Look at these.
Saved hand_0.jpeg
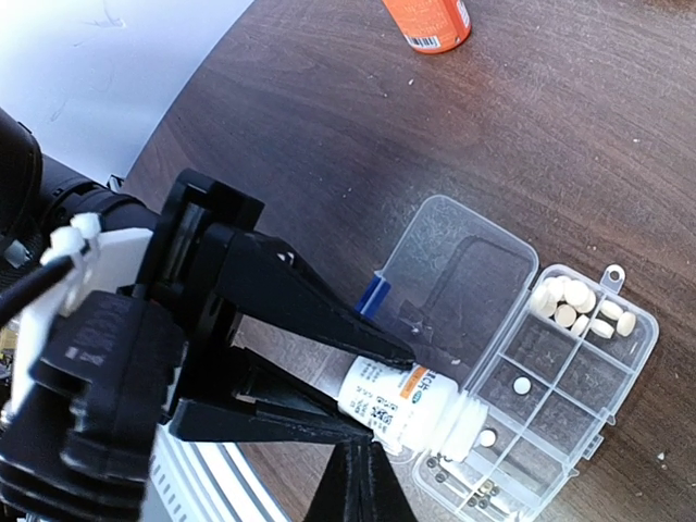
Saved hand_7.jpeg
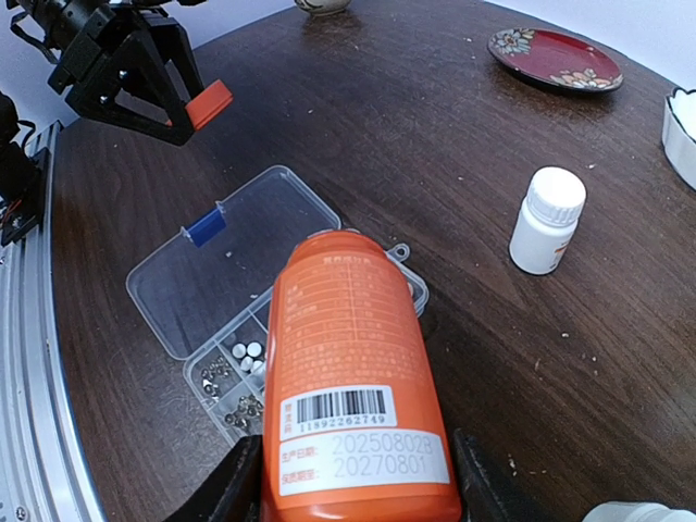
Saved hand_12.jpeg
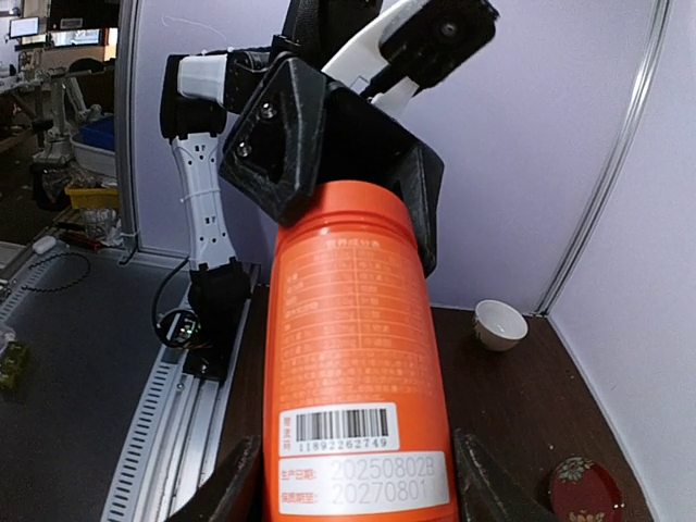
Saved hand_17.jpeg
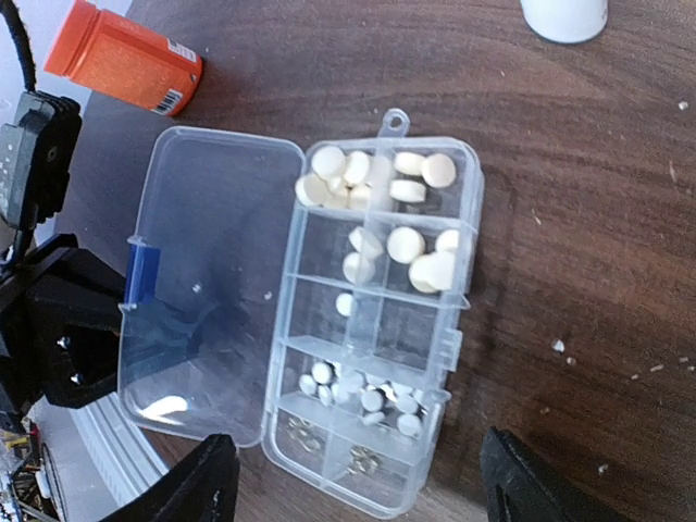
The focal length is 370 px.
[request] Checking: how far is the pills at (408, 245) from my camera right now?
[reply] Approximately 11.8 cm
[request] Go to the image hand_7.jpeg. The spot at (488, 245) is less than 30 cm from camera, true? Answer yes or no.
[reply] Yes
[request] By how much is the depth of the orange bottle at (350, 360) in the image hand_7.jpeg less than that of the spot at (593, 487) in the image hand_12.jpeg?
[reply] 34.2 cm
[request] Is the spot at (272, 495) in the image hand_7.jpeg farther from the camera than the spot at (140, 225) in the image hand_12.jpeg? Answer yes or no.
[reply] No
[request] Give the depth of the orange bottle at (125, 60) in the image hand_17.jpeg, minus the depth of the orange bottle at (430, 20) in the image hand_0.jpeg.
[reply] -3.7 cm
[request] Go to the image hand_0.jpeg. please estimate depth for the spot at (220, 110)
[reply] Approximately 37.5 cm
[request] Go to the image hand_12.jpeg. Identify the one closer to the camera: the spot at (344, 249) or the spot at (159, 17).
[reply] The spot at (344, 249)
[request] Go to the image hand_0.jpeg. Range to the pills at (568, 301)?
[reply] Approximately 15.2 cm
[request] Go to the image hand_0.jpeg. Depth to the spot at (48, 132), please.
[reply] Approximately 40.0 cm
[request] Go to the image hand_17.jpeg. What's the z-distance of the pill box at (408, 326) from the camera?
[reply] Approximately 12.0 cm
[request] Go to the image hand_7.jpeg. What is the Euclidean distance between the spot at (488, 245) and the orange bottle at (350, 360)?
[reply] Approximately 15.6 cm
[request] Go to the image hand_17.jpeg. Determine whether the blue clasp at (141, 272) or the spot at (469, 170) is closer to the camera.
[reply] The spot at (469, 170)
